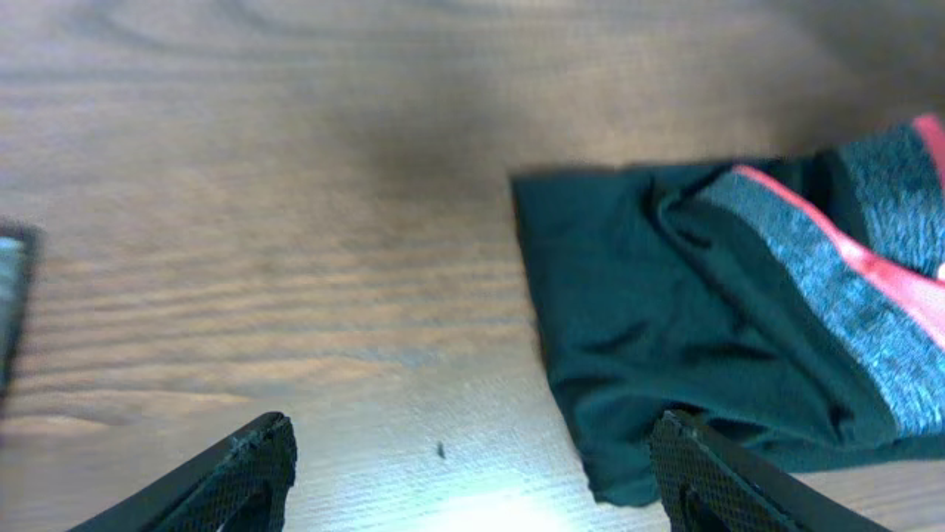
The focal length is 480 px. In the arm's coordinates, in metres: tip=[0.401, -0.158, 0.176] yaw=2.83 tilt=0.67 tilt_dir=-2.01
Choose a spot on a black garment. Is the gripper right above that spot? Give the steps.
Black garment: pixel (681, 325)
Going straight down, the gripper lands at: (443, 391)
Gap right in the image ≈ 0.138 m
Gap up in the image ≈ 0.038 m
Image right, in the arm's axes = (cos(yaw), sin(yaw)) = (cos(2.83), sin(2.83)) = (-0.952, 0.307)
Image up, in the arm's axes = (-sin(yaw), cos(yaw)) = (-0.307, -0.952)
Move = gap right · image right + gap up · image up = 0.138 · (-0.952, 0.307) + 0.038 · (-0.307, -0.952) = (-0.143, 0.006) m
Goal = tip + move = (0.401, -0.158) + (-0.143, 0.006) = (0.258, -0.152) m
Length of the move = √((-0.143)² + 0.006²) = 0.143 m
Lined up (within 0.02 m)? 0.143 ≥ 0.02, so no
